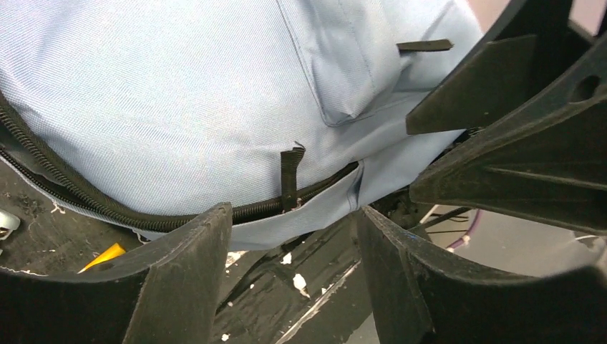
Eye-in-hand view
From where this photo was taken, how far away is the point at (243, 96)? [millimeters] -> 199 millimeters
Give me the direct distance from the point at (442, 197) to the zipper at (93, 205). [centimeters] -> 18.4 centimeters
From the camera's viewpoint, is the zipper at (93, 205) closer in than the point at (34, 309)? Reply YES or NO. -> NO
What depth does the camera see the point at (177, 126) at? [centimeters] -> 18.1 centimeters
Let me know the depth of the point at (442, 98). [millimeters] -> 180 millimeters
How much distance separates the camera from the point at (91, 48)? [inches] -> 6.8 inches
